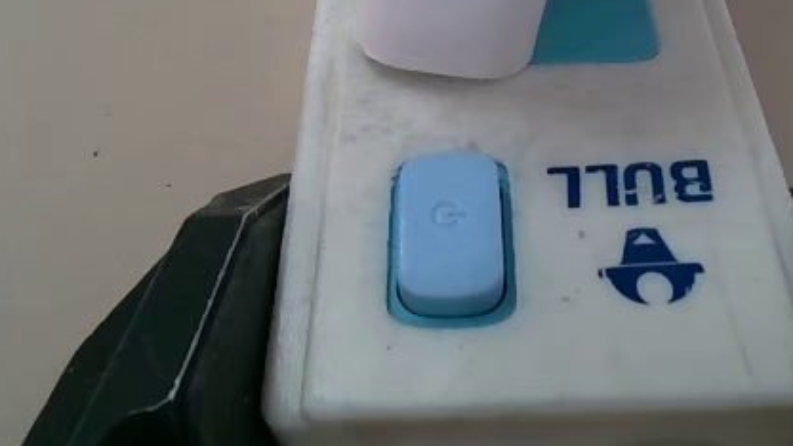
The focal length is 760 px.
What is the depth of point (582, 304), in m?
0.08
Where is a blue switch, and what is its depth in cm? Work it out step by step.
Location: (447, 233)
Edges: (449, 151), (449, 323)
Apparent size = 323 - 151 = 172 px
Physical size ≈ 1.9 cm
Depth = focal length * physical size / apparent size = 760 * 1.9 / 172 = 8.4 cm
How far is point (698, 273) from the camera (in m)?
0.08
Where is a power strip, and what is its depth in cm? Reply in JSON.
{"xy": [544, 229], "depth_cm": 8.1}
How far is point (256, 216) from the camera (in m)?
0.08
